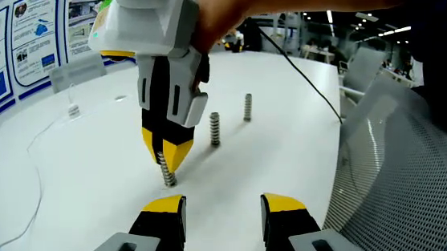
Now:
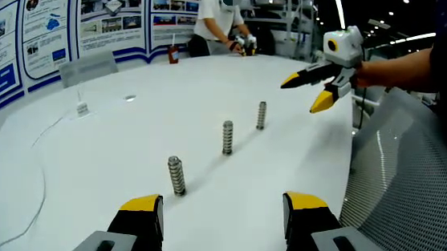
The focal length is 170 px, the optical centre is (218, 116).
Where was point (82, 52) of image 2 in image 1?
[70, 57]
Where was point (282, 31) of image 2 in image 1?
[269, 27]
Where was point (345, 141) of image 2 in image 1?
[332, 131]
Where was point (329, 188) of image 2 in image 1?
[318, 174]
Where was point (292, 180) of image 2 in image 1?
[280, 167]
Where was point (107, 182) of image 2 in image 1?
[100, 178]
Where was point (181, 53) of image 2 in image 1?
hidden
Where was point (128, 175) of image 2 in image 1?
[121, 170]
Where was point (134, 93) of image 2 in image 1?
[124, 93]
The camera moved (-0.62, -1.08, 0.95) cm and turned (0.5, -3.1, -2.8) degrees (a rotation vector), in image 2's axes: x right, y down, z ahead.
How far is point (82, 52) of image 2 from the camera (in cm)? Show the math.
Same point in image 1: (70, 57)
Lens distortion: too large to triangulate
Estimated depth ≈ 140.7 cm
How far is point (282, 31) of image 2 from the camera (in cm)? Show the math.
Same point in image 1: (269, 27)
Lens distortion: too large to triangulate
Estimated depth ≈ 210.8 cm
